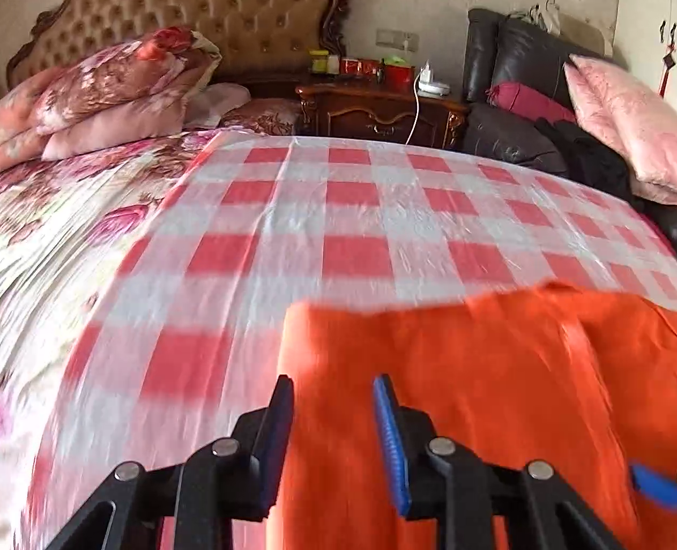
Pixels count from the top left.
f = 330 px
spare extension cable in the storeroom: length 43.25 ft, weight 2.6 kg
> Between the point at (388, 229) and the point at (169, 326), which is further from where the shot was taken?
The point at (388, 229)
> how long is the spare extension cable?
43.25 ft
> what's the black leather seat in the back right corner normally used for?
sitting on
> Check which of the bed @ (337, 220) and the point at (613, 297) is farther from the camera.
The bed @ (337, 220)
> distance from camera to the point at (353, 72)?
Approx. 1108 mm
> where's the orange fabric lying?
The orange fabric is on the red and white checked tablecloth.
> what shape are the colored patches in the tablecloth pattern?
square or rectangular
